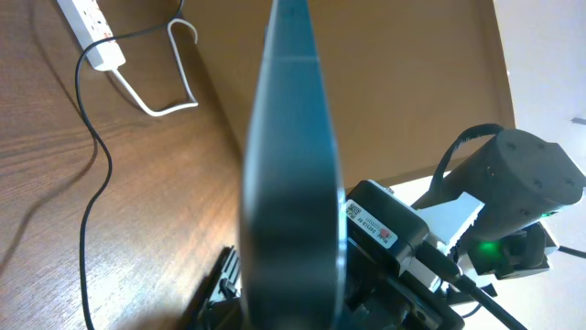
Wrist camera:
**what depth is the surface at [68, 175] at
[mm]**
373 mm.

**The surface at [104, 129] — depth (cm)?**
45.4 cm.

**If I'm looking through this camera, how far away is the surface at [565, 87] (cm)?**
194.6 cm.

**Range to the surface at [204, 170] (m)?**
0.714 m.

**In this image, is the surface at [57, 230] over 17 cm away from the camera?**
Yes.

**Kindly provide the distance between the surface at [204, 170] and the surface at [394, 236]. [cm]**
62.9 cm.

